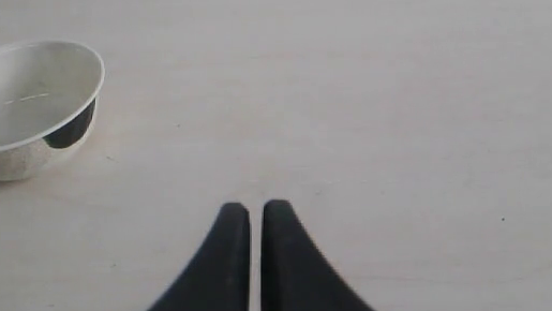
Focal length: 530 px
the white bowl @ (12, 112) distance (gripper tips): 34.7 cm
